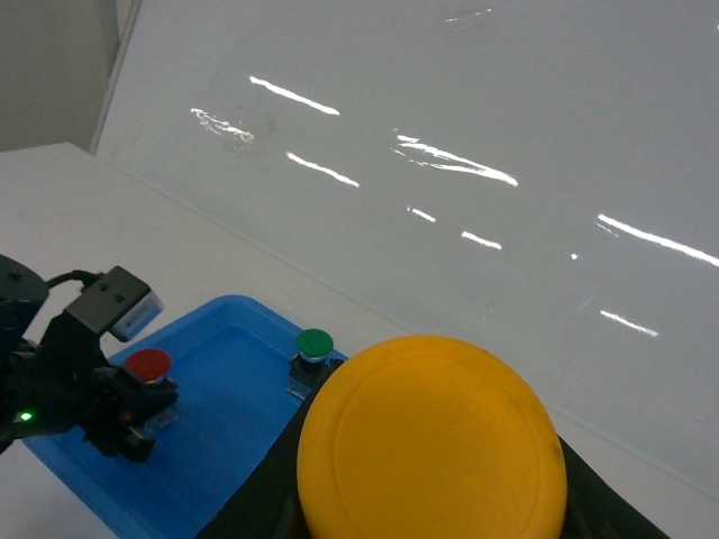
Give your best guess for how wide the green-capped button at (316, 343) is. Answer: 3.5 cm
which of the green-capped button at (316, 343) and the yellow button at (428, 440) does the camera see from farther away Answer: the green-capped button
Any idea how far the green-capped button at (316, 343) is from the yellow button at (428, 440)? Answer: 38.7 cm
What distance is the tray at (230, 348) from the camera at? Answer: 51.8 cm
